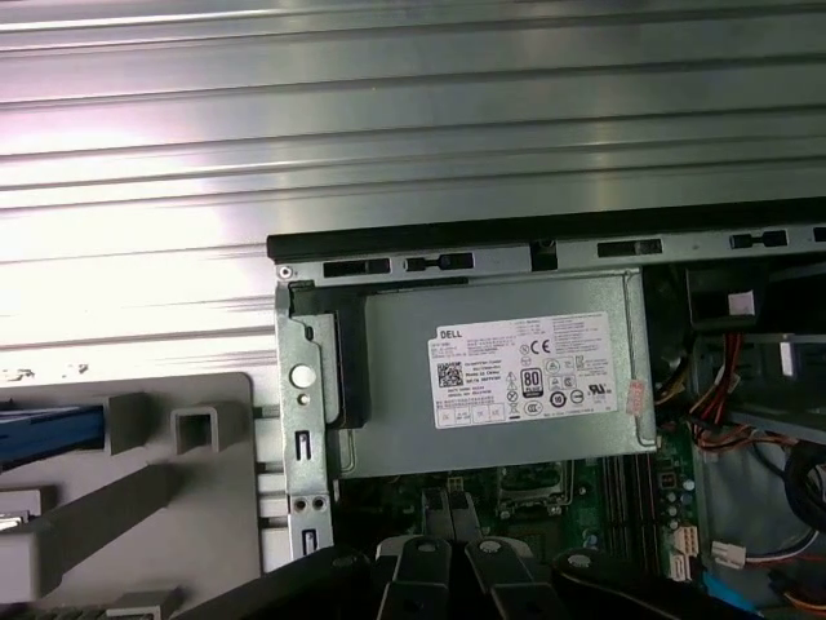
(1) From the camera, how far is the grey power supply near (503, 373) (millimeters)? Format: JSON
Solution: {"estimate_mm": 215}
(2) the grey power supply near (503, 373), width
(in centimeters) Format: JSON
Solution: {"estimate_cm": 7.8}
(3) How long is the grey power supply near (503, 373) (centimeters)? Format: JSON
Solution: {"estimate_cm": 11.8}
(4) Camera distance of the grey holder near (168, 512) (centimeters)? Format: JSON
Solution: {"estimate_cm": 36.0}
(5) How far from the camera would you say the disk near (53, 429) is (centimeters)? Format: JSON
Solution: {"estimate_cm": 28.3}
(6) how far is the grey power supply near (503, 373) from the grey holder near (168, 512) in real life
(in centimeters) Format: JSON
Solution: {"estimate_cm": 28.2}
